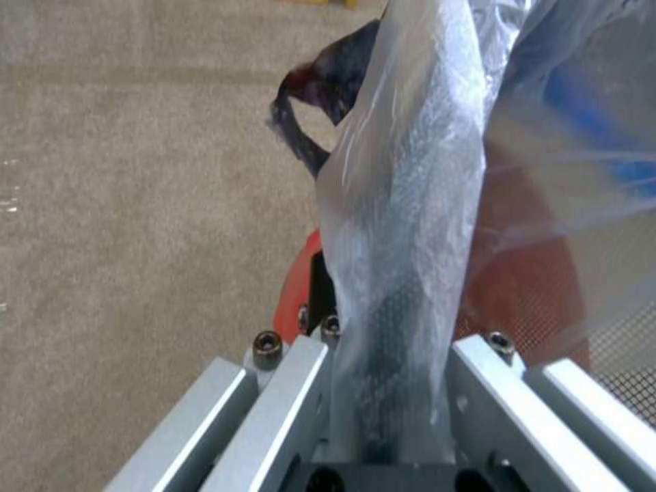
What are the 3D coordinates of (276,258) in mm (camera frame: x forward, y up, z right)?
(527, -16, -81)

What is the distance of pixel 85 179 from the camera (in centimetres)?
50.7

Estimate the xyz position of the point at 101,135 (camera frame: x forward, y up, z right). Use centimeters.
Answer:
(55.1, 13.7, -37.7)

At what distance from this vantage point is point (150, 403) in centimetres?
39.5

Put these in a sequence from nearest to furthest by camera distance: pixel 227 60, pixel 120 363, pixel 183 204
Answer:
pixel 120 363 → pixel 183 204 → pixel 227 60

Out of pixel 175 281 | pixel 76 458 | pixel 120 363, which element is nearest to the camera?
pixel 76 458

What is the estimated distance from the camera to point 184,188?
1.780ft

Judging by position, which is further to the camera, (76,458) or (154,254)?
(154,254)

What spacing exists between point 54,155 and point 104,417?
33.2cm

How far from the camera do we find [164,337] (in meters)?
0.431

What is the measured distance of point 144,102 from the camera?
608mm

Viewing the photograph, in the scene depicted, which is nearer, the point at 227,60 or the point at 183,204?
the point at 183,204

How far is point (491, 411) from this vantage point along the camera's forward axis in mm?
76

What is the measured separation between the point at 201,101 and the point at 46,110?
0.247 m

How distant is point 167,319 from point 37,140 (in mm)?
320

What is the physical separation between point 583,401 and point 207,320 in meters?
0.446

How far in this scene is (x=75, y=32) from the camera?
648mm

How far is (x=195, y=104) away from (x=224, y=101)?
55mm

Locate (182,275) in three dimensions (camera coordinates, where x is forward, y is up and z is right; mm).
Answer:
(475, -33, -208)

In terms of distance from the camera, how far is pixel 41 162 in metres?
0.500

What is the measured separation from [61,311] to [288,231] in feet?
1.033

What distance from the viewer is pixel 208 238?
514 mm

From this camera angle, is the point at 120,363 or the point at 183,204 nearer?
the point at 120,363
